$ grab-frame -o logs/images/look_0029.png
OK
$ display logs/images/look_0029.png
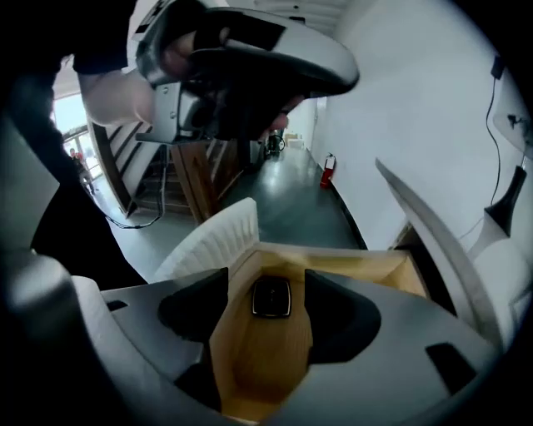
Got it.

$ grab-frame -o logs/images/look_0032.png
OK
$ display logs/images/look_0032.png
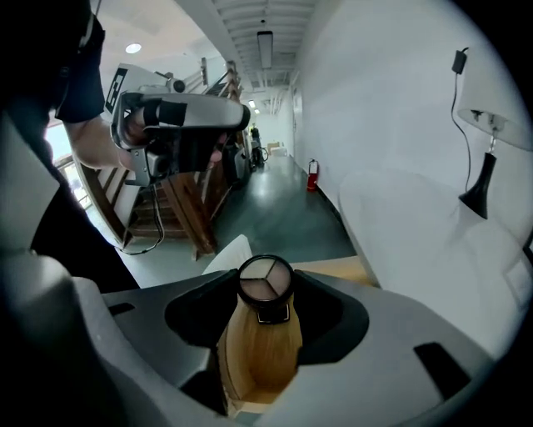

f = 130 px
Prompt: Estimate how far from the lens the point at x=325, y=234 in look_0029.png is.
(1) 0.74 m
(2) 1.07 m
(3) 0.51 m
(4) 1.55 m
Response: 2

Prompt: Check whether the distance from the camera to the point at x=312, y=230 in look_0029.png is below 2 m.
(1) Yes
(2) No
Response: 1

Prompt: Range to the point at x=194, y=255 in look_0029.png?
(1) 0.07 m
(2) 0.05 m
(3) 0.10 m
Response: 3

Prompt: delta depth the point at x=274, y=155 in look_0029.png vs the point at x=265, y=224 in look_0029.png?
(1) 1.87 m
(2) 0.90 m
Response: 1

